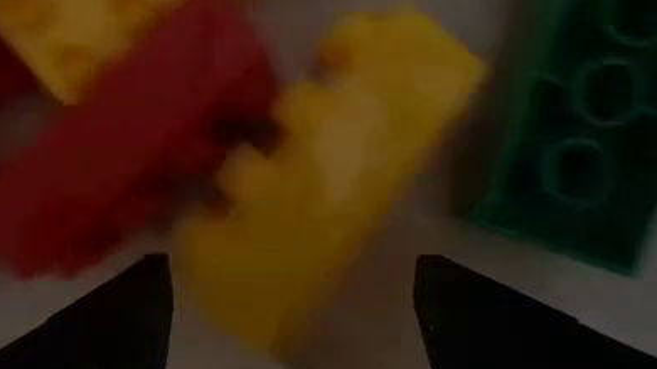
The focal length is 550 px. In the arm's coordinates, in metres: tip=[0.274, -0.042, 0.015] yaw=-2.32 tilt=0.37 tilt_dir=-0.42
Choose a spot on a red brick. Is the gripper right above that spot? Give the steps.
Red brick: pixel (118, 165)
Going straight down, the gripper lands at: (306, 280)
Error right in the image ≈ -0.035 m
Error up in the image ≈ 0.024 m
Image right, in the arm's axes = (cos(yaw), sin(yaw)) = (cos(-2.32), sin(-2.32)) = (-0.681, -0.732)
Image up, in the arm's axes = (-sin(yaw), cos(yaw)) = (0.732, -0.681)
Move = error right · image right + error up · image up = -0.035 · (-0.681, -0.732) + 0.024 · (0.732, -0.681) = (0.041, 0.009) m
Target = tip + move = (0.274, -0.042) + (0.041, 0.009) = (0.315, -0.033) m
Distance to move = √(0.041² + 0.009²) = 0.042 m
Lined up (within 0.02 m)? 0.042 ≥ 0.02, so no
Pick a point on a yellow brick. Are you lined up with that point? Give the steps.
Yellow brick: pixel (322, 165)
Going straight down, the gripper lands at: (306, 280)
Error right in the image ≈ 0.003 m
Error up in the image ≈ 0.023 m
Image right, in the arm's axes = (cos(yaw), sin(yaw)) = (cos(-2.32), sin(-2.32)) = (-0.681, -0.732)
Image up, in the arm's axes = (-sin(yaw), cos(yaw)) = (0.732, -0.681)
Move = error right · image right + error up · image up = 0.003 · (-0.681, -0.732) + 0.023 · (0.732, -0.681) = (0.015, -0.018) m
Target = tip + move = (0.274, -0.042) + (0.015, -0.018) = (0.289, -0.060) m
Distance to move = √(0.015² + (-0.018)²) = 0.023 m
Lined up (within 0.02 m)? 0.023 ≥ 0.02, so no
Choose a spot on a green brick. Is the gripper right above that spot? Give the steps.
Green brick: pixel (598, 90)
Going straight down, the gripper lands at: (306, 280)
Error right in the image ≈ 0.059 m
Error up in the image ≈ 0.038 m
Image right, in the arm's axes = (cos(yaw), sin(yaw)) = (cos(-2.32), sin(-2.32)) = (-0.681, -0.732)
Image up, in the arm's axes = (-sin(yaw), cos(yaw)) = (0.732, -0.681)
Move = error right · image right + error up · image up = 0.059 · (-0.681, -0.732) + 0.038 · (0.732, -0.681) = (-0.012, -0.069) m
Target = tip + move = (0.274, -0.042) + (-0.012, -0.069) = (0.262, -0.111) m
Distance to move = √((-0.012)² + (-0.069)²) = 0.070 m
Lined up (within 0.02 m)? 0.070 ≥ 0.02, so no
